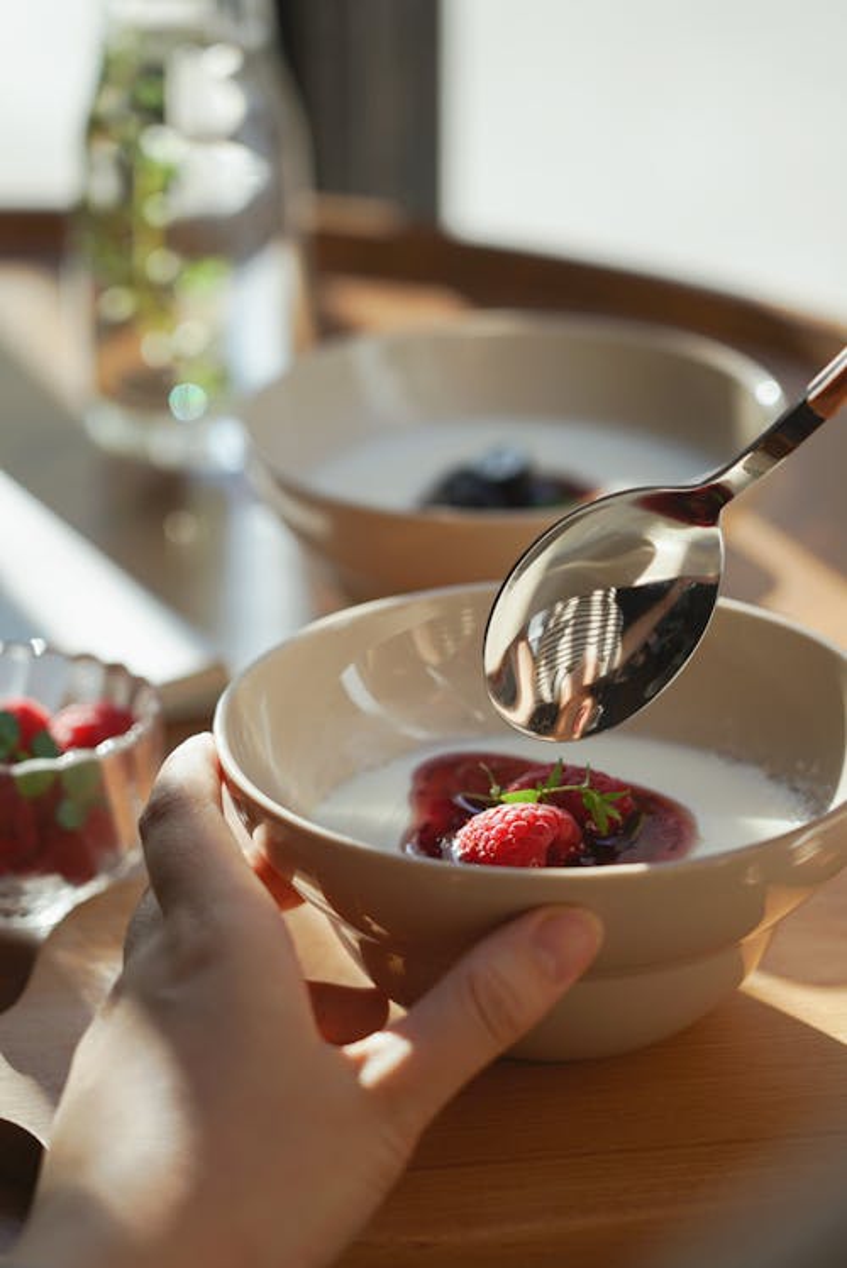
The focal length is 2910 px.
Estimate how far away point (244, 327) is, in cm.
86.9
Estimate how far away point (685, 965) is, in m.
0.53
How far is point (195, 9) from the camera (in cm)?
86.6
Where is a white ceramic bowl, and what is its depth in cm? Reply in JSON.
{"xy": [473, 405], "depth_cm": 86.3}
